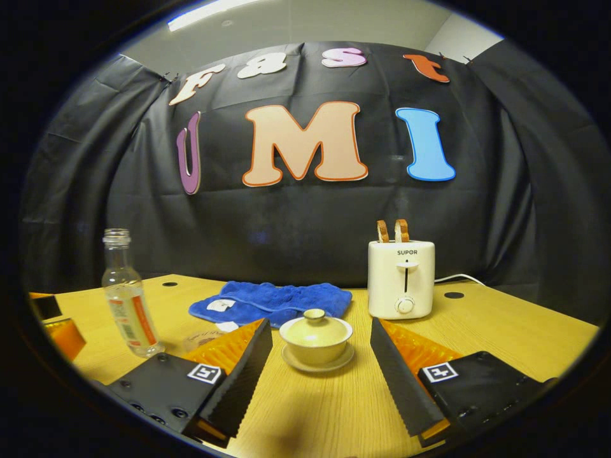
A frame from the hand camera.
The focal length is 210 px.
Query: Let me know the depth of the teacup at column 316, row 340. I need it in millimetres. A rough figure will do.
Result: Looks like 200 millimeters.
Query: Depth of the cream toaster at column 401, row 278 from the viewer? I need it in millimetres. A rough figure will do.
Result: 329 millimeters, roughly.
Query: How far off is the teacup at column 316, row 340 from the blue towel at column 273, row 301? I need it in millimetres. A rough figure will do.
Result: I get 239 millimeters.
